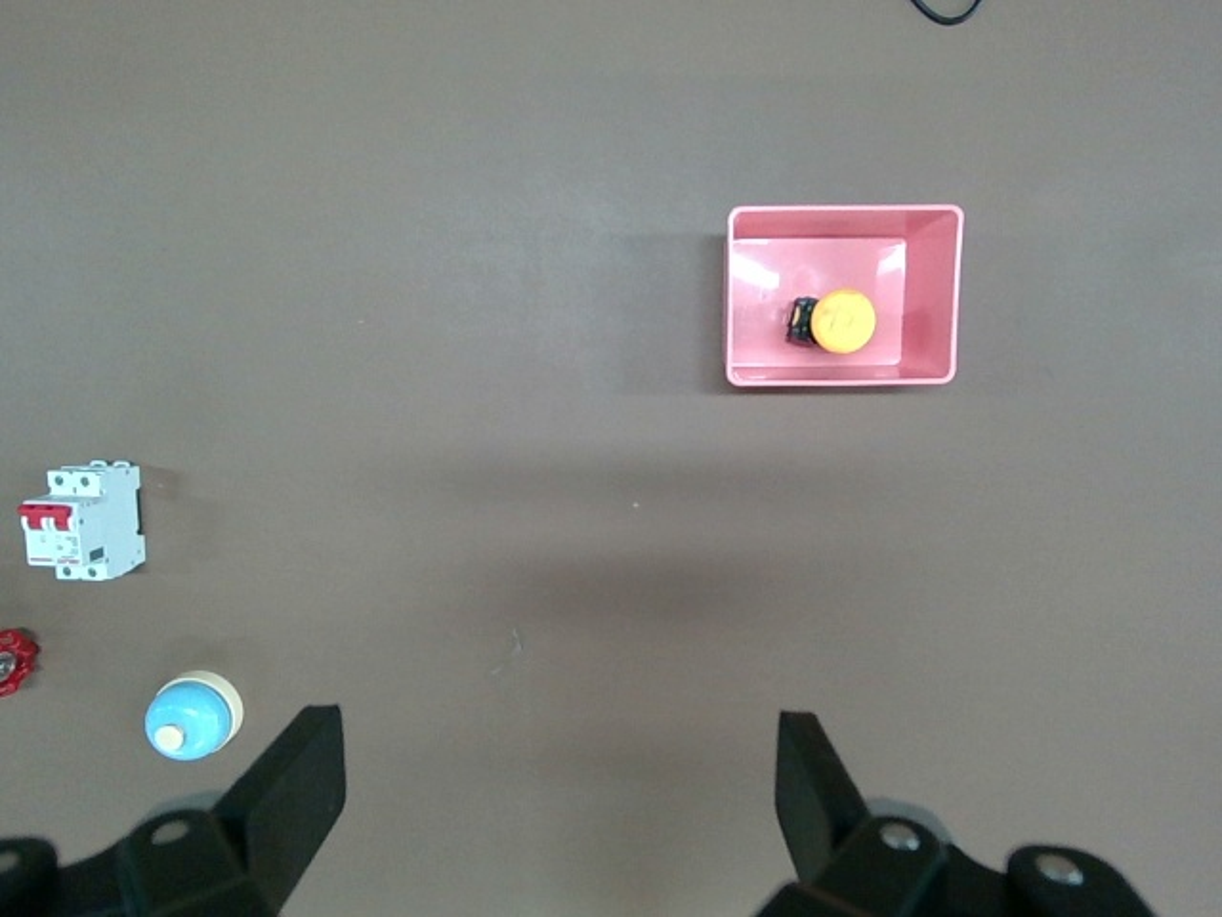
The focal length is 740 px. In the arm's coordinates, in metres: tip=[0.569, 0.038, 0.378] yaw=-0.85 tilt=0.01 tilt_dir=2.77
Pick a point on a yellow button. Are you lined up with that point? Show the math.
Yellow button: pixel (842, 323)
Spot straight below the gripper: (601, 480)
Error right in the image ≈ 0.148 m
Error up in the image ≈ 0.105 m
Image right, in the arm's axes = (cos(yaw), sin(yaw)) = (cos(-0.85), sin(-0.85)) = (0.660, -0.751)
Image up, in the arm's axes = (-sin(yaw), cos(yaw)) = (0.751, 0.660)
Move = error right × image right + error up × image up = 0.148 × (0.660, -0.751) + 0.105 × (0.751, 0.660) = (0.177, -0.042) m
Goal = tip + move = (0.569, 0.038) + (0.177, -0.042) = (0.746, -0.004) m
Distance to move = √(0.177² + (-0.042)²) = 0.182 m
Lined up (within 0.02 m)? 0.182 ≥ 0.02, so no
